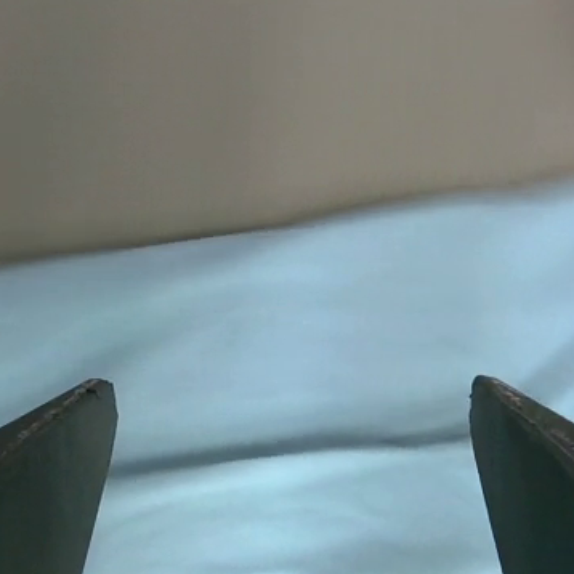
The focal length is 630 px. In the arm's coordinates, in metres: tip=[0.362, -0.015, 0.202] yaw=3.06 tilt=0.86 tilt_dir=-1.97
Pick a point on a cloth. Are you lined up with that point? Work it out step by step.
Cloth: pixel (294, 489)
Going straight down, the gripper lands at: (173, 330)
Gap right in the picture ~ 0.067 m
Gap up in the picture ~ -0.093 m
Picture right, in the arm's axes = (cos(yaw), sin(yaw)) = (cos(3.06), sin(3.06)) = (-0.997, 0.082)
Picture up, in the arm's axes = (-sin(yaw), cos(yaw)) = (-0.082, -0.997)
Move = gap right * picture right + gap up * picture up = 0.067 * (-0.997, 0.082) + (-0.093) * (-0.082, -0.997) = (-0.059, 0.098) m
Goal = tip + move = (0.362, -0.015) + (-0.059, 0.098) = (0.303, 0.083) m
Distance to move = sqrt((-0.059)**2 + 0.098**2) = 0.114 m
Lined up (within 0.02 m)? 0.114 >= 0.02, so no
